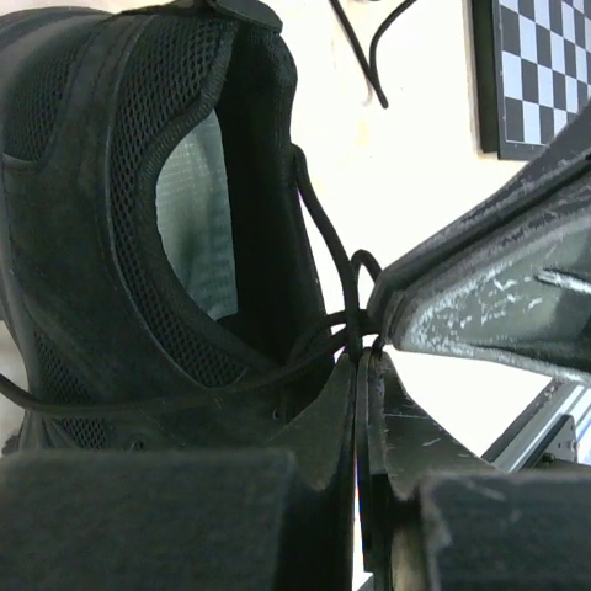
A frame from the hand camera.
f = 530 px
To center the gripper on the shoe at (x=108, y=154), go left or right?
left
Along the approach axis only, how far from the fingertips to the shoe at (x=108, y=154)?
0.025 metres
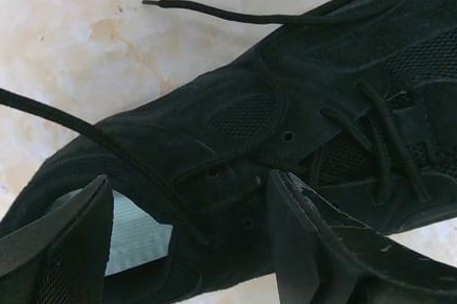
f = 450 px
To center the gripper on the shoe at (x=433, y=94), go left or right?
right
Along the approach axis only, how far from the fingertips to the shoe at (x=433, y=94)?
0.024 metres
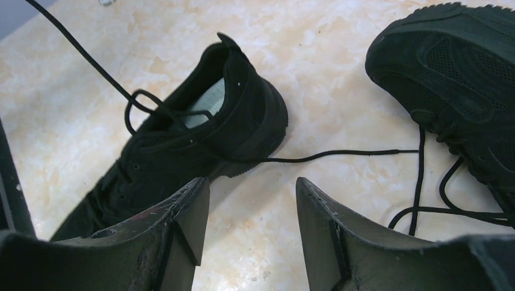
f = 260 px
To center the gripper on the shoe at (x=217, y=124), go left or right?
left
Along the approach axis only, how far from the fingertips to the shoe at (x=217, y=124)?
0.071 metres
